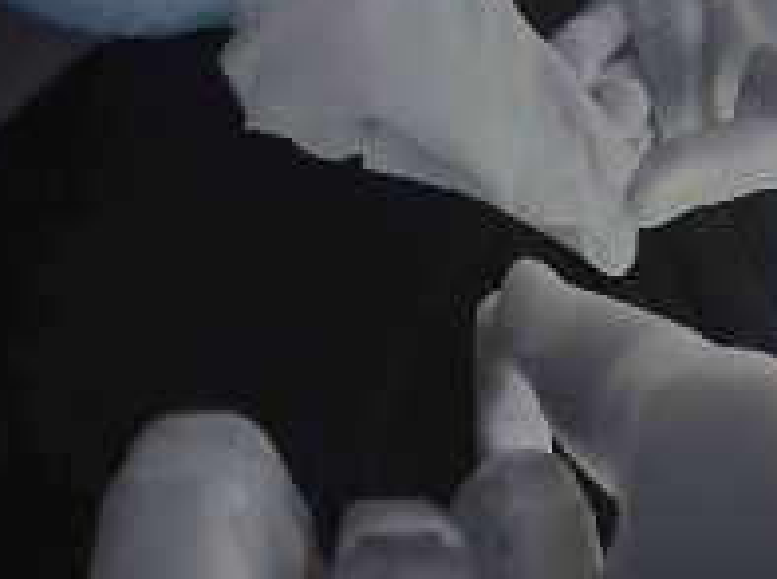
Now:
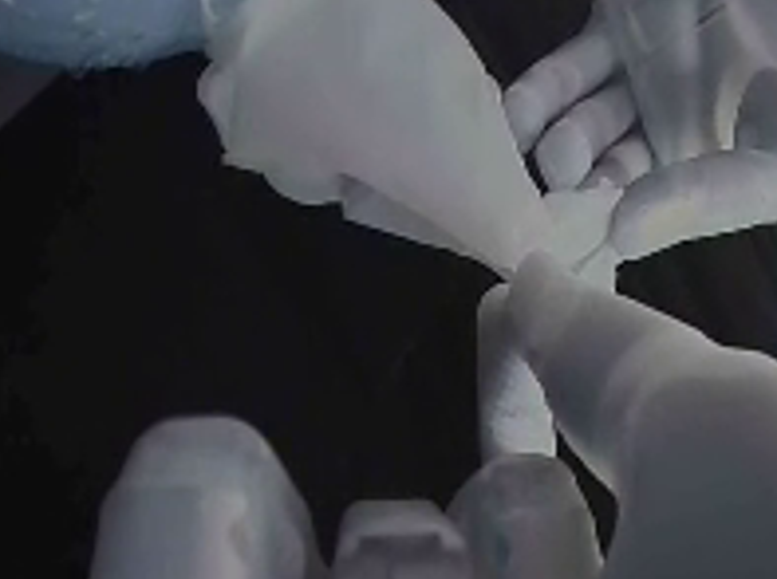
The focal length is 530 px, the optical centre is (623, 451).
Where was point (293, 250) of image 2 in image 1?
[292, 252]
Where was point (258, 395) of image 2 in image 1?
[259, 392]
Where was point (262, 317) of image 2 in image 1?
[262, 319]
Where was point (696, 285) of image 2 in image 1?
[688, 289]
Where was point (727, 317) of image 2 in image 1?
[721, 318]
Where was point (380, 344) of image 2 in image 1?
[379, 345]
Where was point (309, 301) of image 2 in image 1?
[309, 303]
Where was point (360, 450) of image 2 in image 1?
[361, 451]
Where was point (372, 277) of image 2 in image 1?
[371, 279]
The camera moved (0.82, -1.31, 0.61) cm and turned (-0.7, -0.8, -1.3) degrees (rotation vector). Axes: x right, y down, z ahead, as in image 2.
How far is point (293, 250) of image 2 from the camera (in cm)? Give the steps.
Same point in image 1: (292, 252)
Lens distortion: too large to triangulate
Estimated depth ≈ 52.1 cm
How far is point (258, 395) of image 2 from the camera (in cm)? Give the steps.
Same point in image 1: (259, 392)
Lens distortion: too large to triangulate
Estimated depth ≈ 47.4 cm
